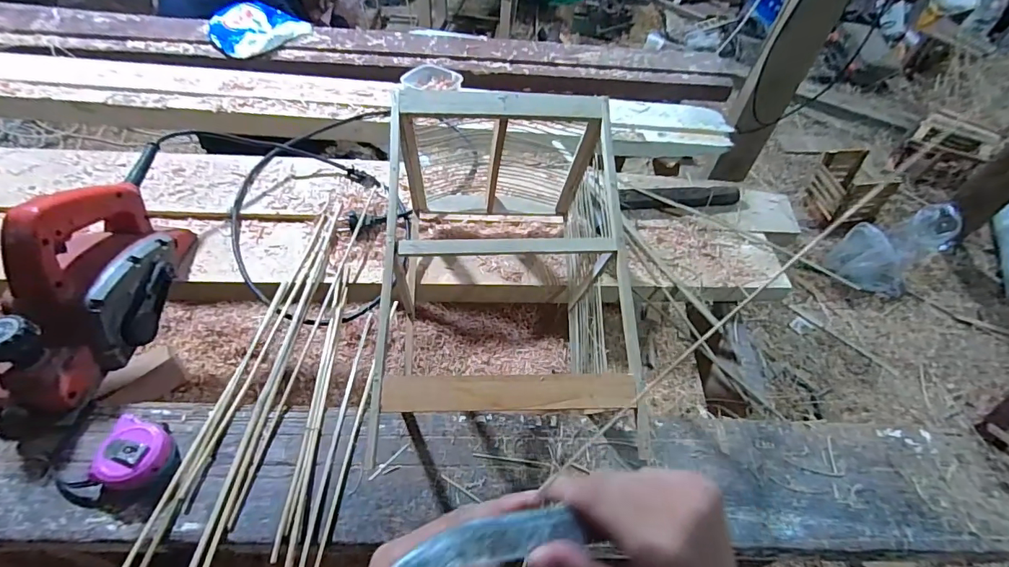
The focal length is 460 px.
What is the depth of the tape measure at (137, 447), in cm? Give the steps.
Edge pixels: (153, 422), (114, 490)
Actual size: about 7.3 cm
Size in the image = sqrt((153 - 114)^2 + (490 - 422)^2) = 78 px
Depth = focal length * actual size / size in the image = 460 * 7.3 / 78 = 43.1 cm
